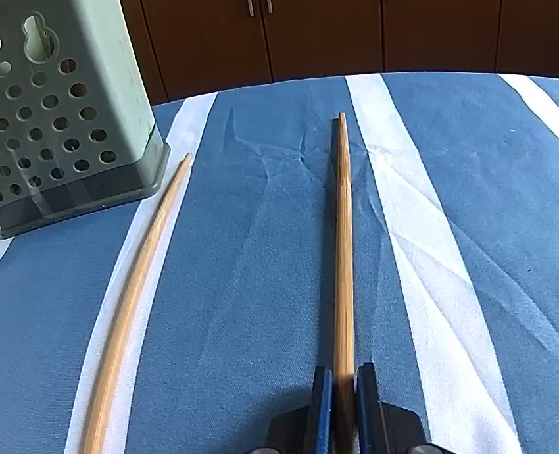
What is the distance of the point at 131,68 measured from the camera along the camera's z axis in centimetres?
20.6

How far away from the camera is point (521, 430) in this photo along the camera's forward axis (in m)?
0.10

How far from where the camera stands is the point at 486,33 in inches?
44.87

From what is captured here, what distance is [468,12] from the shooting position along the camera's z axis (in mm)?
1096

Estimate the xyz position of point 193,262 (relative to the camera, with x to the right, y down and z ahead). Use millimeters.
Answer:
(-38, 15, 178)

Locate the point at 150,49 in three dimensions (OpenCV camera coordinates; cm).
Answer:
(-44.6, -59.7, 122.5)

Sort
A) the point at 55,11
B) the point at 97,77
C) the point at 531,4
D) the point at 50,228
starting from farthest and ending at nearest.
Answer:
the point at 531,4 → the point at 50,228 → the point at 97,77 → the point at 55,11

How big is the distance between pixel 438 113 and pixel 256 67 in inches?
45.46

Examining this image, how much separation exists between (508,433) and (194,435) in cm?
10.0

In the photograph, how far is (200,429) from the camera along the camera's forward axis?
4.72 inches

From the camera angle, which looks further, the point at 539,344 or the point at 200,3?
the point at 200,3

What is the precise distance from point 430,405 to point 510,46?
145.7 centimetres

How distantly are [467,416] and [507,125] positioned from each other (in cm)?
19.6

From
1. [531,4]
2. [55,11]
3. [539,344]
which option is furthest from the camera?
[531,4]

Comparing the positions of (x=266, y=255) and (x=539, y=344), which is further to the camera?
(x=266, y=255)

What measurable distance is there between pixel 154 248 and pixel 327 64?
1236 mm

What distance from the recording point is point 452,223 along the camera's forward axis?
0.17 metres

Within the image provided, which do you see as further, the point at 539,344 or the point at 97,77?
the point at 97,77

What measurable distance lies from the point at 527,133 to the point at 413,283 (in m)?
0.15

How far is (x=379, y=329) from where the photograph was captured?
0.14 m

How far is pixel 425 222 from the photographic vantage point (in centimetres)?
17.1

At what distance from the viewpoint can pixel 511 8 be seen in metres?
1.06

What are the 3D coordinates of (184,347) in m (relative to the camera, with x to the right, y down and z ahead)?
(-0.037, 0.044, 0.145)
